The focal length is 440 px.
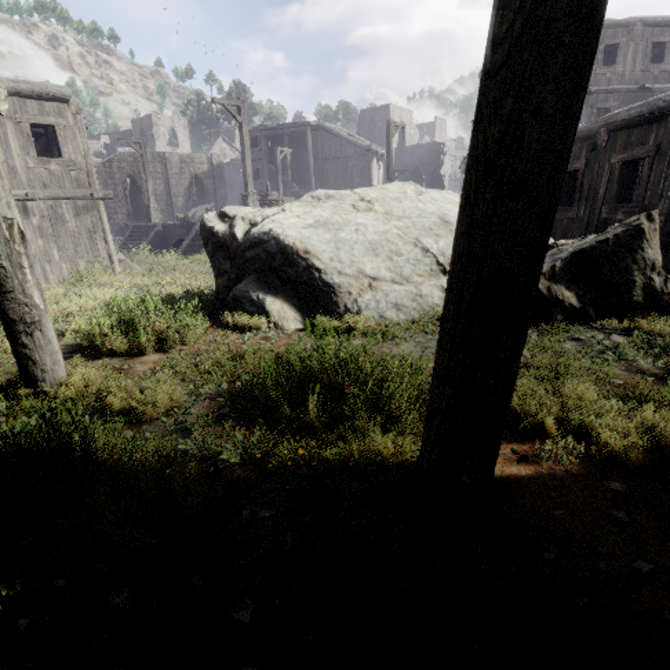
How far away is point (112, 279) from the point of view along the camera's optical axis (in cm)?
1295

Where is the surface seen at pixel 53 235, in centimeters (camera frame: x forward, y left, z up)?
(1335, 882, 309)

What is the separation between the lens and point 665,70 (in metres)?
23.9

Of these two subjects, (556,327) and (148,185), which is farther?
(148,185)

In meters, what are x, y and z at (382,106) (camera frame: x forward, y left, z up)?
(53.16, -5.16, 26.00)

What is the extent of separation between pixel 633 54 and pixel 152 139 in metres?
60.0

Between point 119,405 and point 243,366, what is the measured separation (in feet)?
4.82

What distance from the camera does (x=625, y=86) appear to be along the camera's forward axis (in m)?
23.7

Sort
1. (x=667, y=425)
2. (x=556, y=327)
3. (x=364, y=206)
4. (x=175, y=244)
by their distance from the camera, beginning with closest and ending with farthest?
1. (x=667, y=425)
2. (x=556, y=327)
3. (x=364, y=206)
4. (x=175, y=244)

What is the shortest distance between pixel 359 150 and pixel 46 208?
1313 inches

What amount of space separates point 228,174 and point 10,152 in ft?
166

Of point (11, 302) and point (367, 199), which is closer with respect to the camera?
point (11, 302)

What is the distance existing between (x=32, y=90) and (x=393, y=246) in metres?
12.2

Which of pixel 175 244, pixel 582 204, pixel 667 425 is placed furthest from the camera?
pixel 175 244

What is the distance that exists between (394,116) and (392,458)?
57378mm

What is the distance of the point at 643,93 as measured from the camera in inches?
945

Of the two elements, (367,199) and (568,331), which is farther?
(367,199)

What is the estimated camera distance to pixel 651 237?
6.50m

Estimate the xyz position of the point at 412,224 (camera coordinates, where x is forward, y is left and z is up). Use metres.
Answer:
(8.56, -1.41, 2.05)

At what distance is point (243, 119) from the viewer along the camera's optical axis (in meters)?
18.7

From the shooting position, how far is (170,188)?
42.1 meters

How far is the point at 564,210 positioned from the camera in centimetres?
1280

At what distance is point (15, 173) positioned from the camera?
1251 cm
